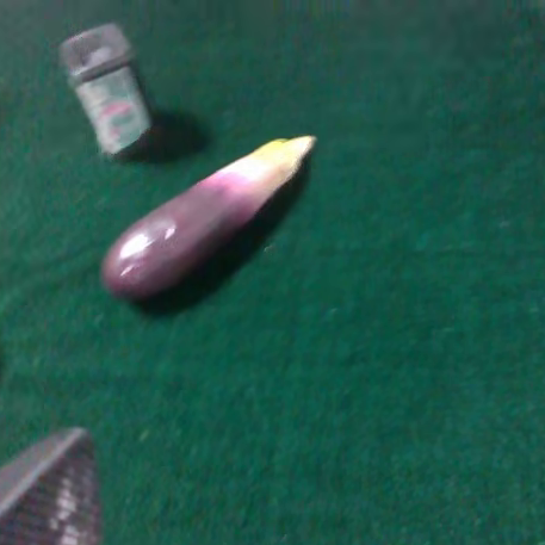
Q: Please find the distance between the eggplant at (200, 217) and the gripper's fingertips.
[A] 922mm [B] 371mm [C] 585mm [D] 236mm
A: B
